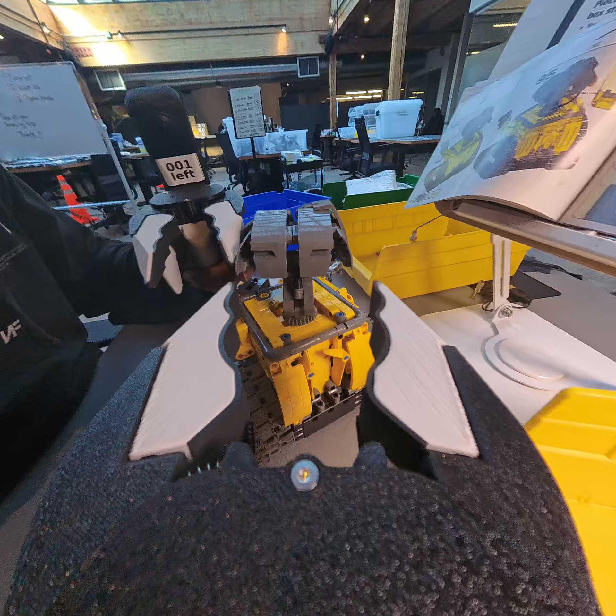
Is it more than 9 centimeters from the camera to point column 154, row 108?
Yes.
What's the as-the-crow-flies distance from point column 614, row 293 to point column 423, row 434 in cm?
Approx. 96.1 centimeters.
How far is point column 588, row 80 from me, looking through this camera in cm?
Approx. 17.0 centimeters.
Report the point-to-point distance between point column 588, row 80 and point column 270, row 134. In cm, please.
Approx. 301.7 centimeters.
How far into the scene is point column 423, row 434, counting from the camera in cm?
Approx. 6.3 centimeters.
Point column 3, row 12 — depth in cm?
Approx. 413.5 centimeters.
